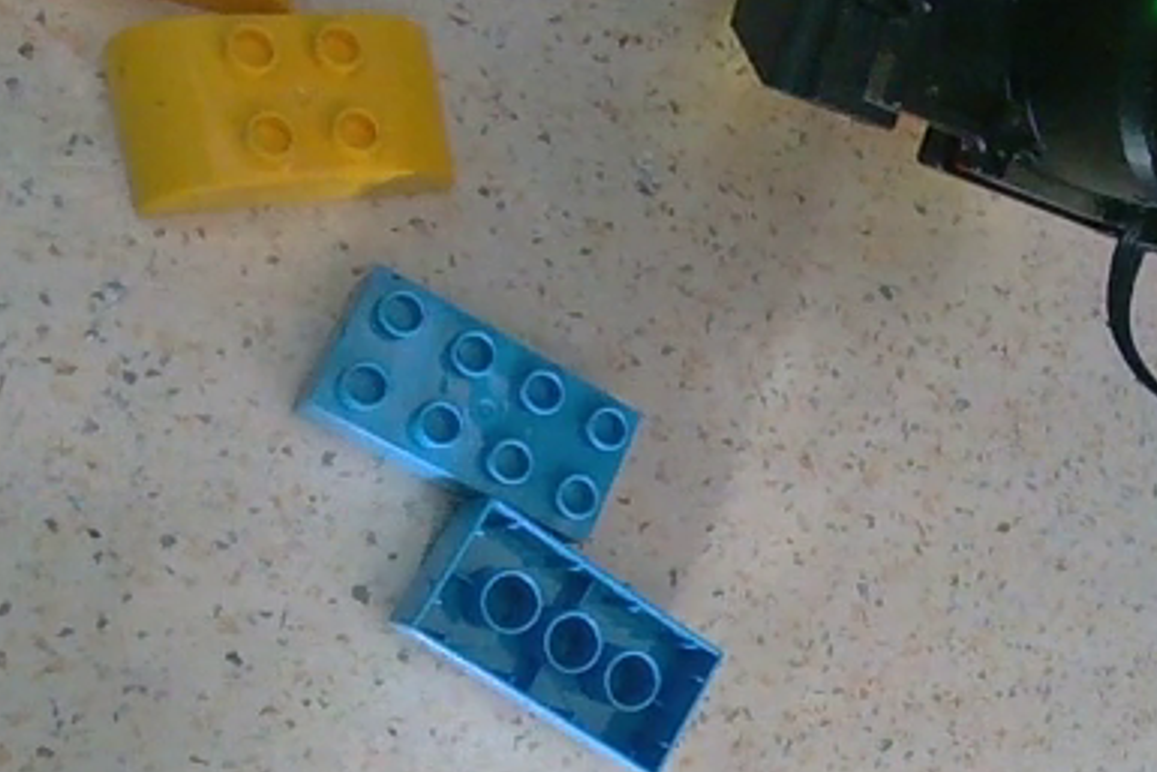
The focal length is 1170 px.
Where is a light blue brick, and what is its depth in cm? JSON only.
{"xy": [419, 379], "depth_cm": 23.2}
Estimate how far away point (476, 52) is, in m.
0.26
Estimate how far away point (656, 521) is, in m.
0.28
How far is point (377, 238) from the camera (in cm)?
24.7
